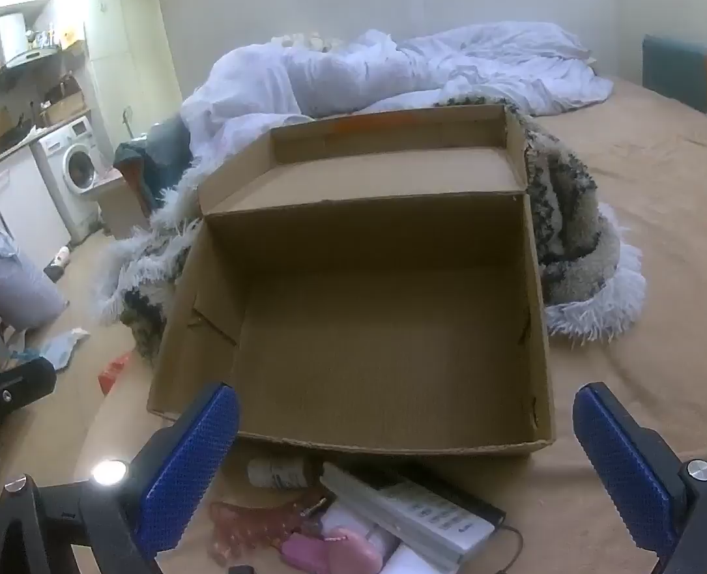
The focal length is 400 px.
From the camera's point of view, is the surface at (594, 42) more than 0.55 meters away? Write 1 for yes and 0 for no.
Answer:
1
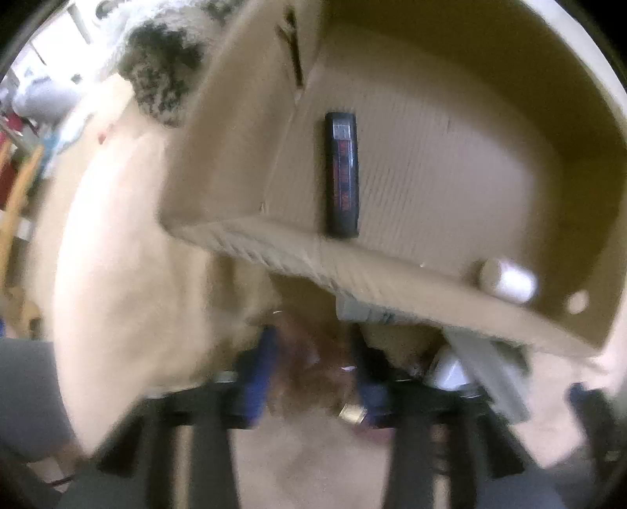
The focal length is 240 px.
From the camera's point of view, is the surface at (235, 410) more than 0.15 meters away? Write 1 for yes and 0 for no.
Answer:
0
